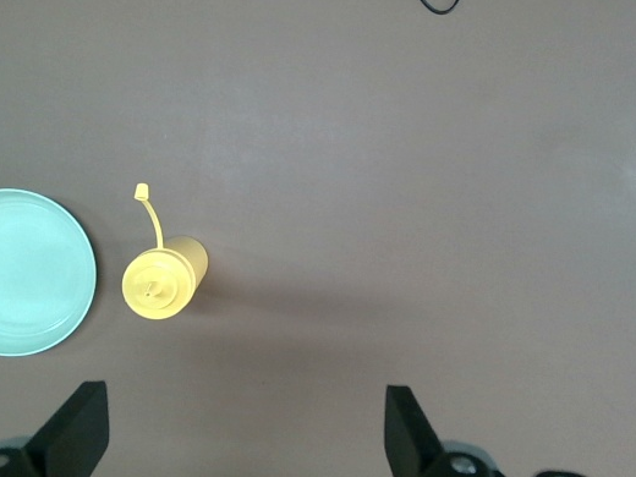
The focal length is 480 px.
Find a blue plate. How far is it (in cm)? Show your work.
Location: (7, 259)
Endpoints: (9, 190), (9, 355)
Size in the image = 355 - 190 = 165 px
Physical size: about 19.6 cm
Depth = focal length * physical size / size in the image = 480 * 19.6 / 165 = 57.0 cm
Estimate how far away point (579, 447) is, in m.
0.624
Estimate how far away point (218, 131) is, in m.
0.579
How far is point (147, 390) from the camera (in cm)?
59.2
